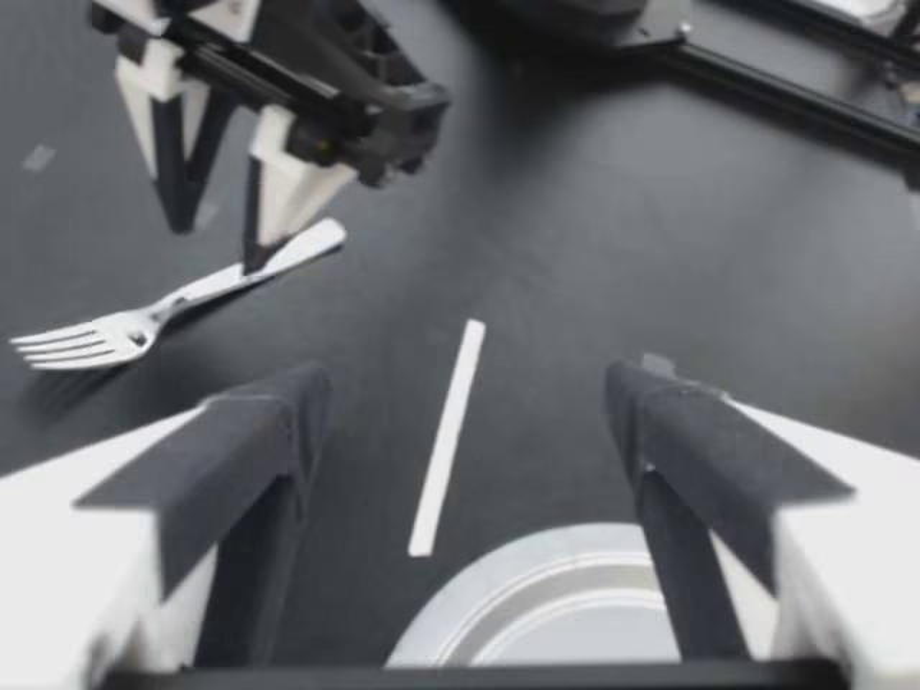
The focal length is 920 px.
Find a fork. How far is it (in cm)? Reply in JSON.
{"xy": [117, 338], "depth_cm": 41.2}
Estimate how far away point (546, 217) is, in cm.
56.7
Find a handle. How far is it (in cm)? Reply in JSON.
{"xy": [318, 240], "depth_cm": 49.7}
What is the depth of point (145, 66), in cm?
32.3
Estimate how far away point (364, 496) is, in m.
0.408
